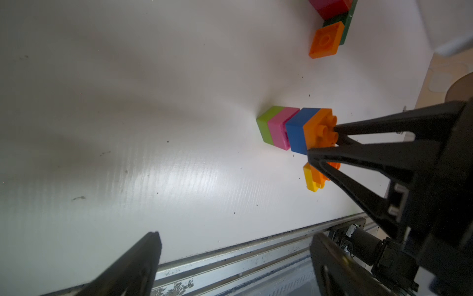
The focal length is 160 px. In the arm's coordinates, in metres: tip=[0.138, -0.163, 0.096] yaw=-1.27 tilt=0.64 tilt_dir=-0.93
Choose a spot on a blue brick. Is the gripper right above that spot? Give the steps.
Blue brick: at (294, 125)
Going straight down, the gripper lands at: (185, 182)
Error right in the picture ≈ 0.092 m
Error up in the picture ≈ 0.051 m
Picture right, in the arm's axes = (cos(yaw), sin(yaw)) = (cos(-1.27), sin(-1.27)) = (0.296, -0.955)
Picture up, in the arm's axes = (-sin(yaw), cos(yaw)) = (0.955, 0.296)
Move = error right * picture right + error up * picture up = 0.092 * (0.296, -0.955) + 0.051 * (0.955, 0.296) = (0.076, -0.073) m
Target = tip + move = (0.138, -0.163) + (0.076, -0.073) = (0.214, -0.236) m
Distance to move = sqrt(0.076^2 + (-0.073)^2) = 0.105 m
Lined up (within 0.02 m)? 0.105 >= 0.02, so no
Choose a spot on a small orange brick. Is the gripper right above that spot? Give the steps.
Small orange brick: at (327, 38)
Going straight down, the gripper lands at: (185, 182)
Error right in the picture ≈ 0.174 m
Error up in the picture ≈ 0.140 m
Picture right, in the arm's axes = (cos(yaw), sin(yaw)) = (cos(-1.27), sin(-1.27)) = (0.296, -0.955)
Picture up, in the arm's axes = (-sin(yaw), cos(yaw)) = (0.955, 0.296)
Move = error right * picture right + error up * picture up = 0.174 * (0.296, -0.955) + 0.140 * (0.955, 0.296) = (0.185, -0.125) m
Target = tip + move = (0.138, -0.163) + (0.185, -0.125) = (0.323, -0.288) m
Distance to move = sqrt(0.185^2 + (-0.125)^2) = 0.223 m
Lined up (within 0.02 m)? 0.223 >= 0.02, so no
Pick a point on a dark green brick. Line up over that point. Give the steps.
Dark green brick: at (344, 17)
Going straight down, the gripper lands at: (185, 182)
Error right in the picture ≈ 0.190 m
Error up in the picture ≈ 0.161 m
Picture right, in the arm's axes = (cos(yaw), sin(yaw)) = (cos(-1.27), sin(-1.27)) = (0.296, -0.955)
Picture up, in the arm's axes = (-sin(yaw), cos(yaw)) = (0.955, 0.296)
Move = error right * picture right + error up * picture up = 0.190 * (0.296, -0.955) + 0.161 * (0.955, 0.296) = (0.210, -0.134) m
Target = tip + move = (0.138, -0.163) + (0.210, -0.134) = (0.348, -0.297) m
Distance to move = sqrt(0.210^2 + (-0.134)^2) = 0.249 m
Lined up to begin with (within 0.02 m)? 0.249 >= 0.02, so no
